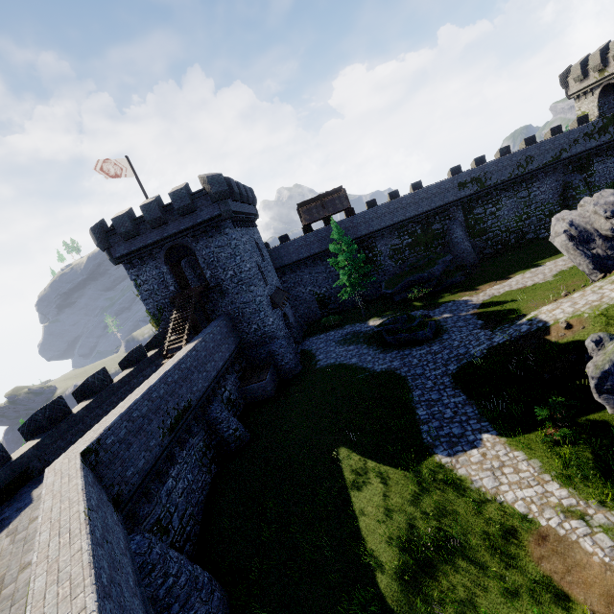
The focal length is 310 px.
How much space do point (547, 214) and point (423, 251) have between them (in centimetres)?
1440

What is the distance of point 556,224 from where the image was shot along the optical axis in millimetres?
18375

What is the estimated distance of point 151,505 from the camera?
41.5 feet

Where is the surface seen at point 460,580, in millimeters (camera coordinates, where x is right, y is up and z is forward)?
(4792, -8525, 9555)

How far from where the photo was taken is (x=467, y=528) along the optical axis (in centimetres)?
1044

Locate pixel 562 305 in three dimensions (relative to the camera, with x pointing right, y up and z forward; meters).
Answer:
(13.06, 0.07, 15.69)

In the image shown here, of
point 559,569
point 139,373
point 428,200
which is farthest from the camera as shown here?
point 428,200

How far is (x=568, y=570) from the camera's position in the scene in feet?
27.8

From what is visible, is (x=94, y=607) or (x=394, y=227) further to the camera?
(x=394, y=227)

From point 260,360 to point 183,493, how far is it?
41.8ft

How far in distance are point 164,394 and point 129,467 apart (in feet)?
12.3

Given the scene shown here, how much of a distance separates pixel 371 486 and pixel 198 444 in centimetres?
953

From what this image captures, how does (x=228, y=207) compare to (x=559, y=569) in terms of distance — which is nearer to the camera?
(x=559, y=569)

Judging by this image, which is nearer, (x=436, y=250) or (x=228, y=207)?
(x=228, y=207)

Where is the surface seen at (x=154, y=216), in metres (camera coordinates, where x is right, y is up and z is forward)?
(-11.55, 6.88, 23.31)

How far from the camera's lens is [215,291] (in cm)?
2566

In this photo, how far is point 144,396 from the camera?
13648 mm

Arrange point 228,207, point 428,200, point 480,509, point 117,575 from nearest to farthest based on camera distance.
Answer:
point 117,575 < point 480,509 < point 228,207 < point 428,200

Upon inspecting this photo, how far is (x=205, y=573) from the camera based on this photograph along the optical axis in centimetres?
1215

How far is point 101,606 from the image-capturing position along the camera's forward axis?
4750 millimetres

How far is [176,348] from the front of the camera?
23969 mm

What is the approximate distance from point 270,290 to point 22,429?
19435 millimetres

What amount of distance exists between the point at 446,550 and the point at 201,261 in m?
22.9
